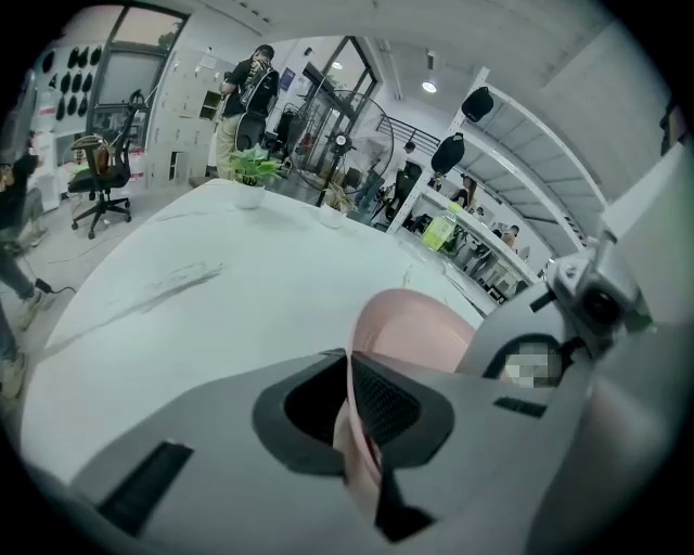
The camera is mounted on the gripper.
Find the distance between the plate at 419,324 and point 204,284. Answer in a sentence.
The real-world distance between the plate at 419,324 and point 204,284 is approximately 0.251 metres.
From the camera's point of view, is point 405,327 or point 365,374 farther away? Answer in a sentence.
In this photo, of point 365,374 and point 405,327, the more distant one is point 405,327.
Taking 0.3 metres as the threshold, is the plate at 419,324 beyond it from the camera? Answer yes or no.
no
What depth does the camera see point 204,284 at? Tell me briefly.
By my estimate, point 204,284 is 0.117 metres from the camera.
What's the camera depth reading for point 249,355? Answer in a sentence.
The estimated depth of point 249,355 from the camera is 0.097 metres.
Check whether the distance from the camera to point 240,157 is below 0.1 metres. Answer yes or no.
no
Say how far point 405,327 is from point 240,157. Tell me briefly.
The distance separating point 405,327 and point 240,157 is roughly 0.351 metres.
